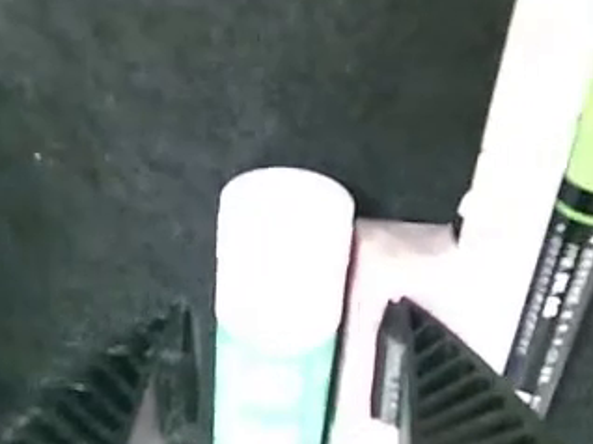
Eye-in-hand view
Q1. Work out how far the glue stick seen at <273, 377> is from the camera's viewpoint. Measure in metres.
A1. 0.137 metres

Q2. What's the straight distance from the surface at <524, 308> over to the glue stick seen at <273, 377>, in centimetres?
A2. 4.3 centimetres

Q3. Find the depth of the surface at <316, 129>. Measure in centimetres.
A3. 13.0 centimetres

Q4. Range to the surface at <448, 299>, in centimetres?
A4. 14.0 centimetres

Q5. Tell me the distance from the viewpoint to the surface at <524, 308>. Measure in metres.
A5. 0.141 metres

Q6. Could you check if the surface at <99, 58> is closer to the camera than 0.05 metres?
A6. no

